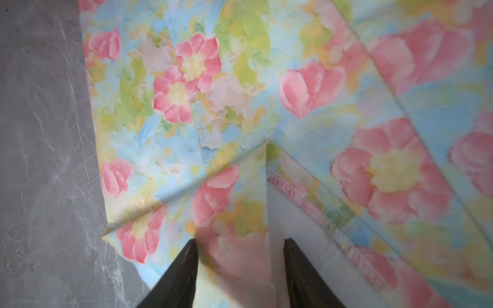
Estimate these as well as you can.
(1) Robot: what's my move to the cloth at pixel (332, 99) in my own frame, on all axes?
(A) right: 51mm / up: 68mm / forward: 32mm
(B) left: 51mm / down: 68mm / forward: 32mm
(C) left: 51mm / up: 68mm / forward: 32mm
(D) right: 51mm / down: 68mm / forward: 32mm
Solution: (A) right: 51mm / up: 68mm / forward: 32mm
